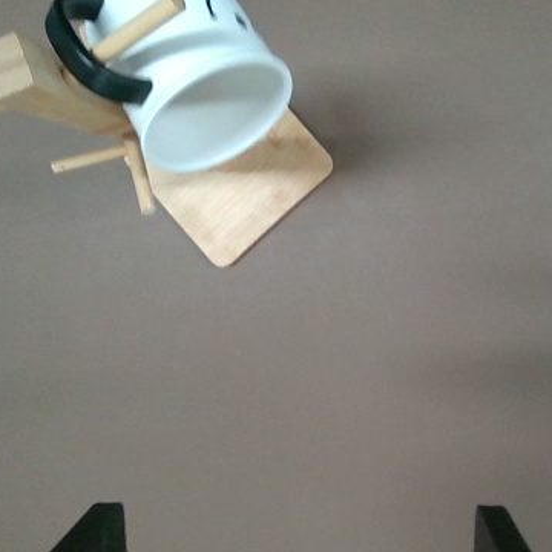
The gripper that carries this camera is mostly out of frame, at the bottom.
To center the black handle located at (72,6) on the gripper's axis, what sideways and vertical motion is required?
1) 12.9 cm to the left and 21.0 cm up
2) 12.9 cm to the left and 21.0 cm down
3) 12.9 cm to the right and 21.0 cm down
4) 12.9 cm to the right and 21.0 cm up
1) 12.9 cm to the left and 21.0 cm up
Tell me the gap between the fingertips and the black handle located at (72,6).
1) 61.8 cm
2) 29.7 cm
2) 29.7 cm
